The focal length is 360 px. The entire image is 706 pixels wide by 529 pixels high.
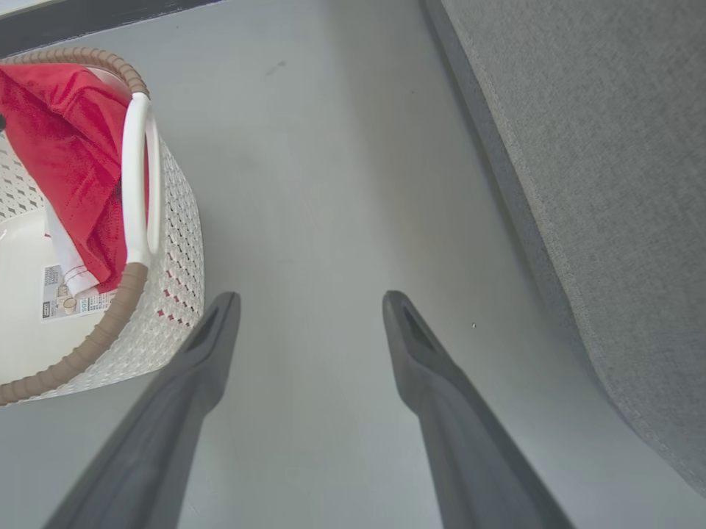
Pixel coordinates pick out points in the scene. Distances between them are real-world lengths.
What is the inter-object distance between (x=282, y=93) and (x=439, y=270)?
0.847 ft

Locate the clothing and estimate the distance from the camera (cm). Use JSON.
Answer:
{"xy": [66, 146], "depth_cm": 21.6}

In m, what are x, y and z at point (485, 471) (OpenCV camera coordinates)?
(0.023, 0.035, 0.061)

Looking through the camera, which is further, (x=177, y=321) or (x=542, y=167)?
(x=177, y=321)

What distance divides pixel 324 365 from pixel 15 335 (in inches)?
11.91

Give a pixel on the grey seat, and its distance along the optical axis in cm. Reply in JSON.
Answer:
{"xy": [647, 184], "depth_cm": 14.2}

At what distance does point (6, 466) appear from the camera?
27.7cm

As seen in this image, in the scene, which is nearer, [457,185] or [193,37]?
[457,185]

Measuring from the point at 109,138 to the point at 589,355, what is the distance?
0.301 meters

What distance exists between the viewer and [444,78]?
0.407 meters

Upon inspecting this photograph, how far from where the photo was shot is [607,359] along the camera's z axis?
0.570 feet

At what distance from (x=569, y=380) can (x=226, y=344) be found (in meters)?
0.301

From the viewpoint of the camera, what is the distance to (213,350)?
3.34 inches

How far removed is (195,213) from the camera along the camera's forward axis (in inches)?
12.69

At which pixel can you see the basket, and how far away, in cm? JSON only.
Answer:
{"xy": [176, 242], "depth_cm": 25.0}

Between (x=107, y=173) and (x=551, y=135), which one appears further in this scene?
(x=107, y=173)

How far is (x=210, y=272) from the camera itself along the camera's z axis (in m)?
0.340

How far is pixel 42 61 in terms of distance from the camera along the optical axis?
0.241 m

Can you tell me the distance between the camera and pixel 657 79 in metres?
0.133

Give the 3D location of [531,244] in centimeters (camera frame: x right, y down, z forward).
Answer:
(11.6, -1.3, 24.7)
